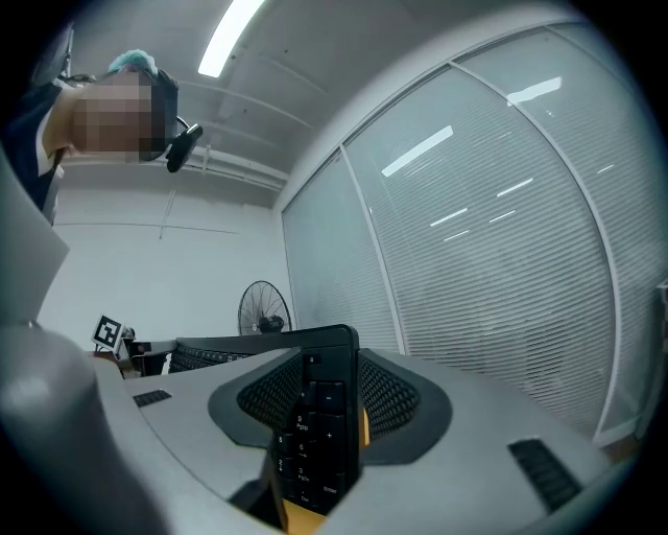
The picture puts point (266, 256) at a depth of 167.1 centimeters.
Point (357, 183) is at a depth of 100.9 centimeters.
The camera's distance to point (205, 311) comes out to 109.2 centimeters.
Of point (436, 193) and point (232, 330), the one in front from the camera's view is point (436, 193).
